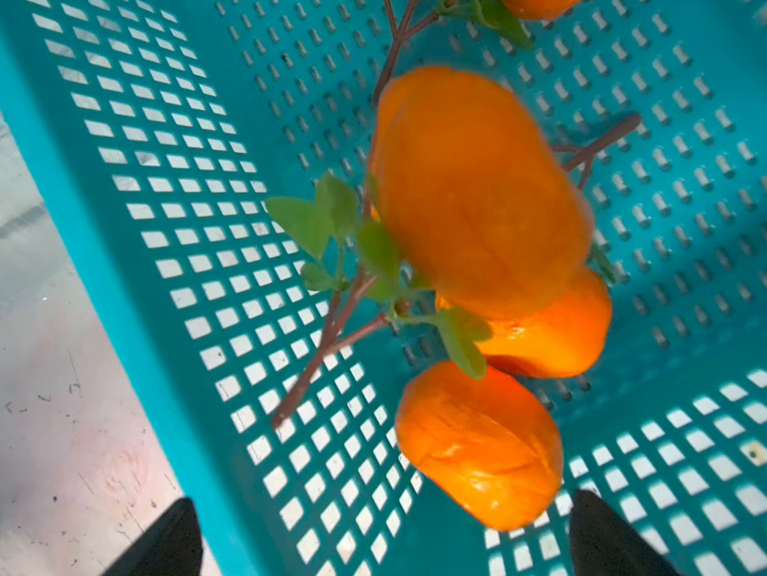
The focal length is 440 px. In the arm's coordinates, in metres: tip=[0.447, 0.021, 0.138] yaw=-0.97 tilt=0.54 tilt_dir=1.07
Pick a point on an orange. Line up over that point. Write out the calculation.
Orange: pixel (477, 432)
Where the gripper would land: (416, 423)
Error right in the picture ≈ 0.021 m
Error up in the picture ≈ 0.000 m
Picture right, in the arm's axes = (cos(yaw), sin(yaw)) = (cos(-0.97), sin(-0.97)) = (0.565, -0.825)
Picture up, in the arm's axes = (-sin(yaw), cos(yaw)) = (0.825, 0.565)
Move = error right × picture right + error up × picture up = 0.021 × (0.565, -0.825) + 0.000 × (0.825, 0.565) = (0.012, -0.017) m
New position = tip + move = (0.447, 0.021) + (0.012, -0.017) = (0.459, 0.004) m
Length of the move = √(0.012² + (-0.017)²) = 0.021 m
Already lined up (within 0.02 m)? 0.021 ≥ 0.02, so no
